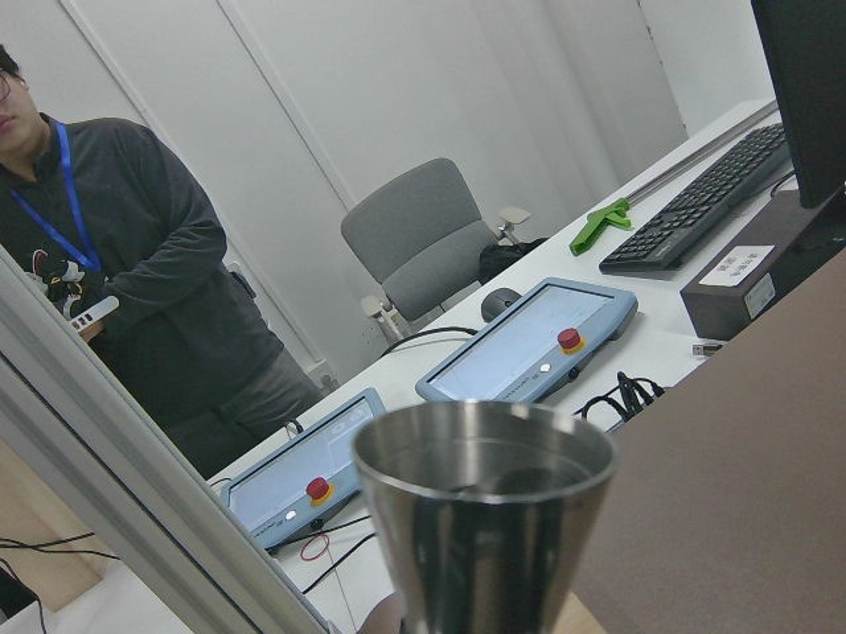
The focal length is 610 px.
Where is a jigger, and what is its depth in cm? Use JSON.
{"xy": [504, 555], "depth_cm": 19.1}
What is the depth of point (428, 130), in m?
2.42
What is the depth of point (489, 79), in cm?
245.9
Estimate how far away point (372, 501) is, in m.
0.23
